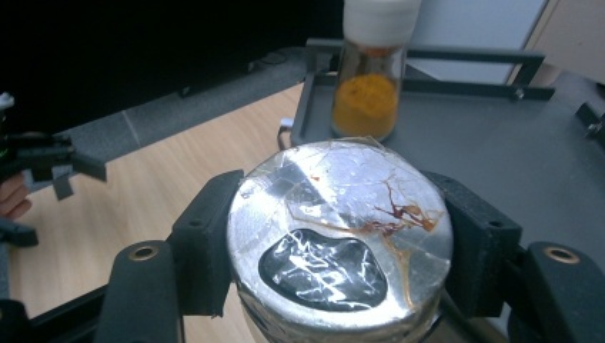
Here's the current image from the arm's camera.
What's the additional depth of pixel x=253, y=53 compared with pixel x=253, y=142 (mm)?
Around 1222 millimeters
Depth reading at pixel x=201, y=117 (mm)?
Around 1610 millimeters
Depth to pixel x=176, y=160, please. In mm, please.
Around 509 millimeters
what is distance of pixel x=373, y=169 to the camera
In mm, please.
Around 83 millimeters
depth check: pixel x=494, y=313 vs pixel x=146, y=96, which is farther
Pixel x=146, y=96
